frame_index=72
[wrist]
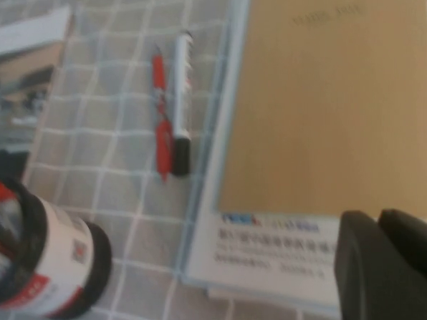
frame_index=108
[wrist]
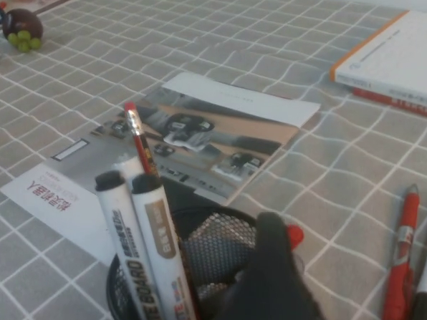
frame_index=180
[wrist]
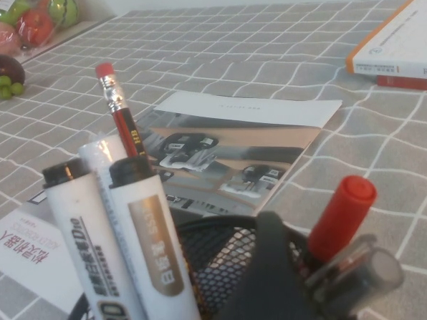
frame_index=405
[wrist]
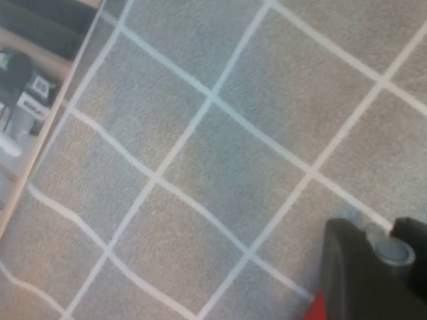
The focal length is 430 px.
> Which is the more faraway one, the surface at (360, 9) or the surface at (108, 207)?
the surface at (108, 207)
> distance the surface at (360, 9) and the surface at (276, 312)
roughly 11.4 cm
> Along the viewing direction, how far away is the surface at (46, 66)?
roughly 17.5 cm
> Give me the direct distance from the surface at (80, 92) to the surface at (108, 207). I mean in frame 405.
roughly 4.9 cm
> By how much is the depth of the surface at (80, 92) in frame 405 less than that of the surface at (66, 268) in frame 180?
13.1 cm
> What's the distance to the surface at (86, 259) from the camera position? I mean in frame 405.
roughly 18.5 cm
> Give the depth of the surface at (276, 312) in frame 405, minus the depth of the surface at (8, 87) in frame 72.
-32.8 cm
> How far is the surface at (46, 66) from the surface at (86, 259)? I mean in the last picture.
roughly 8.2 cm
